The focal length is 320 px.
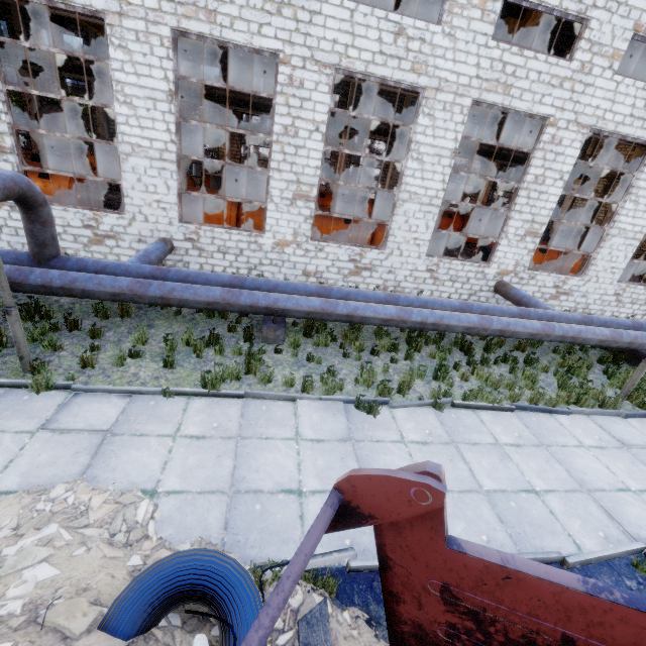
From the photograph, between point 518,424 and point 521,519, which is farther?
point 518,424

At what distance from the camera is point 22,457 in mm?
4500

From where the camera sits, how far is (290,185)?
1076 centimetres

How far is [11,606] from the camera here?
2691 mm

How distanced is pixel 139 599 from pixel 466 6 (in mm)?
14243

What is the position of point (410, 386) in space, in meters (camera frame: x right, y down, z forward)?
(2.01, 1.45, 7.43)

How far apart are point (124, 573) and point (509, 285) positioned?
1403cm

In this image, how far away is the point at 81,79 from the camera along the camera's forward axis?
2228 cm

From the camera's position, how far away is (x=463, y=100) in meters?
10.2

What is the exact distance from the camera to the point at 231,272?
1124 cm

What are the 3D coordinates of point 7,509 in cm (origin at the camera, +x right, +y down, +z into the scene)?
(-378, 223, 387)

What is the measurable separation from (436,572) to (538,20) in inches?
734

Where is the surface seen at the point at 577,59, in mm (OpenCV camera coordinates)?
(7971, -8255, 10102)

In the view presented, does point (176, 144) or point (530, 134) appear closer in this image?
point (176, 144)

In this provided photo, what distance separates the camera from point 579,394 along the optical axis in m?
8.24

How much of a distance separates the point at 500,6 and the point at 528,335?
9480 millimetres

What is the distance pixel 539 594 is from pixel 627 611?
0.28 metres

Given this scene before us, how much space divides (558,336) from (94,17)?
15861mm

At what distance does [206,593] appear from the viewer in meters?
2.92

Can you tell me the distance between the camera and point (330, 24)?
9.02 metres

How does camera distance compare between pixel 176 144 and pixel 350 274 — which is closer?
pixel 176 144

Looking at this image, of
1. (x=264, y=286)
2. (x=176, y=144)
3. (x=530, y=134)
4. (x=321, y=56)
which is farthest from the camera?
(x=530, y=134)

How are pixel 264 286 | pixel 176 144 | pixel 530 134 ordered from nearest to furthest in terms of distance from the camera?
pixel 264 286, pixel 176 144, pixel 530 134
